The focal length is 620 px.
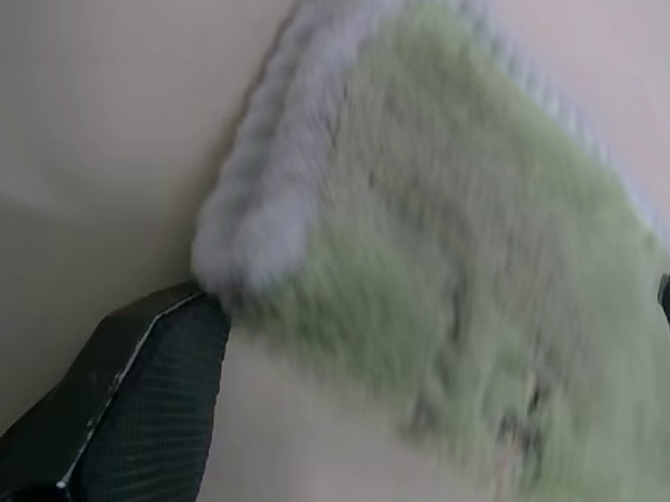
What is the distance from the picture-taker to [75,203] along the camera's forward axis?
8.8 centimetres

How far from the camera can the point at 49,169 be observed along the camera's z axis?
0.087 meters

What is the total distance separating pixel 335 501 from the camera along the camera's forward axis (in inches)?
4.09

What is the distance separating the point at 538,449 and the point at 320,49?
0.305 feet

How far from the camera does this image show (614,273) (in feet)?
0.577

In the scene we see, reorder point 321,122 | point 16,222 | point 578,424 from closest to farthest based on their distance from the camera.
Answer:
point 16,222 < point 321,122 < point 578,424

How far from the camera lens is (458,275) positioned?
4.71 inches

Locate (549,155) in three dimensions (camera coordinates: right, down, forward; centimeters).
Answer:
(5.8, -2.6, 16.0)

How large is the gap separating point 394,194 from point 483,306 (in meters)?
0.032

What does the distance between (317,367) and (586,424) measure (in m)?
0.082

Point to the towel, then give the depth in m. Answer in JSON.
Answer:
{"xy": [471, 209], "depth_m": 0.128}

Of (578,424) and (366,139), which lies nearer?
(366,139)

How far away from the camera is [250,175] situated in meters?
0.097

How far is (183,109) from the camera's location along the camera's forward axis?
100 millimetres

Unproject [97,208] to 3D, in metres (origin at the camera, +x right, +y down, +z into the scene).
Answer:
(-0.033, -0.006, 0.090)

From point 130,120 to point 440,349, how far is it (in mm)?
65

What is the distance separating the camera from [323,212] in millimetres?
98

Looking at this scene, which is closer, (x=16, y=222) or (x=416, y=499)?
(x=16, y=222)
